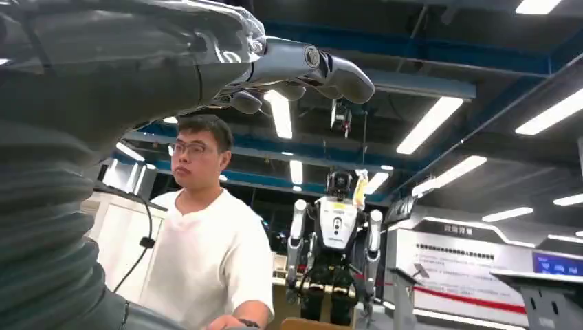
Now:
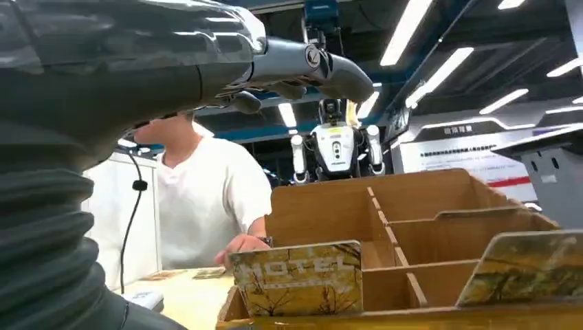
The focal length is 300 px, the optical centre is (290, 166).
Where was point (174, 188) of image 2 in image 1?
[178, 236]
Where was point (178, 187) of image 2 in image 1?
[182, 236]
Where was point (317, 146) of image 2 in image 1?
[318, 217]
